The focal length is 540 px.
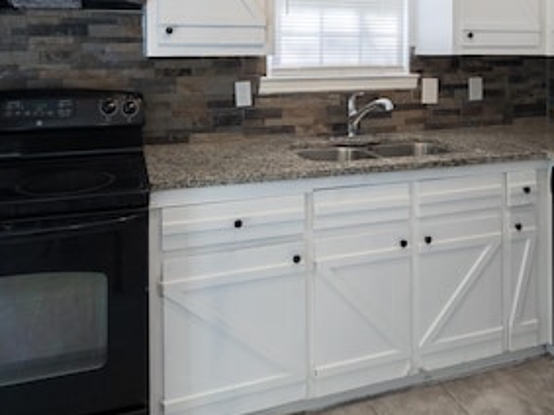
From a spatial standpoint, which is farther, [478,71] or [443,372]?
[478,71]

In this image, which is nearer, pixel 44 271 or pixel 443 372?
pixel 44 271

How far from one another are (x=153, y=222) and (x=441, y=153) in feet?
4.41

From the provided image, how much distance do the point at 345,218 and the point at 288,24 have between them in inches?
44.0

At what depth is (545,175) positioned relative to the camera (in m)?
2.50

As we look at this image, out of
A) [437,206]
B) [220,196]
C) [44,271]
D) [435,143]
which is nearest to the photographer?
[44,271]

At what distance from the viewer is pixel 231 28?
2.18 meters

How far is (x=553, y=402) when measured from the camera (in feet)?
7.75

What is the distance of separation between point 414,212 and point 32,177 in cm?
146

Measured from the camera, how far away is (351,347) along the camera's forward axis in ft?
7.34

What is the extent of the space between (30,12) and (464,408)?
2391 mm

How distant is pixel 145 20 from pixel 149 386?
4.43ft

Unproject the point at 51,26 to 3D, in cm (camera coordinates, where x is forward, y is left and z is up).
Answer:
(218, 97, 78)

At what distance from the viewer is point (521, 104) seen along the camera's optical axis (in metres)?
3.24

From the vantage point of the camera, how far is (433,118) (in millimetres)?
3008

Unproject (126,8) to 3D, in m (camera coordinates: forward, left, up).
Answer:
(2.03, 0.60, 0.79)

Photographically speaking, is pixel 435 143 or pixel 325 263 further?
pixel 435 143

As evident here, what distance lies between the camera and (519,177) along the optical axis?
2444 mm

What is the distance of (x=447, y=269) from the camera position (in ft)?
7.75

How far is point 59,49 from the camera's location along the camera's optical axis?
7.25 ft

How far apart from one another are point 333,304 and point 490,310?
767mm

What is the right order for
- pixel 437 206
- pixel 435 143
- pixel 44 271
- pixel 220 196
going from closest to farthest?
pixel 44 271 < pixel 220 196 < pixel 437 206 < pixel 435 143

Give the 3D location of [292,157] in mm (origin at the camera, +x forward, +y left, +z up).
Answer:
(2238, -56, 215)
